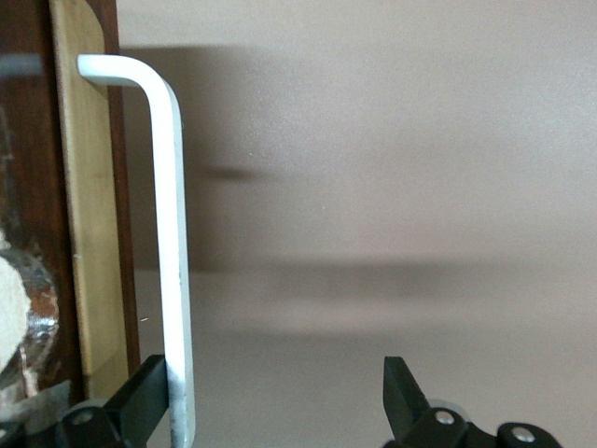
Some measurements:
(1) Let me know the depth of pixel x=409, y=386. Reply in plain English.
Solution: Roughly 12.1 centimetres from the viewpoint.
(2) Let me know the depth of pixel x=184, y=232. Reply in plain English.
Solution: Roughly 13.7 centimetres from the viewpoint.
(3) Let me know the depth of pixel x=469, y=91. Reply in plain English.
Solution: Roughly 26.8 centimetres from the viewpoint.
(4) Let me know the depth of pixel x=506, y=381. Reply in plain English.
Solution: Roughly 29.8 centimetres from the viewpoint.
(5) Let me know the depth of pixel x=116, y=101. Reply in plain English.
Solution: Roughly 15.4 centimetres from the viewpoint.
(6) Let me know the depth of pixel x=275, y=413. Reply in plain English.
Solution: Roughly 30.6 centimetres from the viewpoint.
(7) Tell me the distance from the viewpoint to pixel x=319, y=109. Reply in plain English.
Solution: 27.2 centimetres.
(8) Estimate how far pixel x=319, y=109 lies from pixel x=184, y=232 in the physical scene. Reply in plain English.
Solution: Somewhere around 17.3 centimetres.
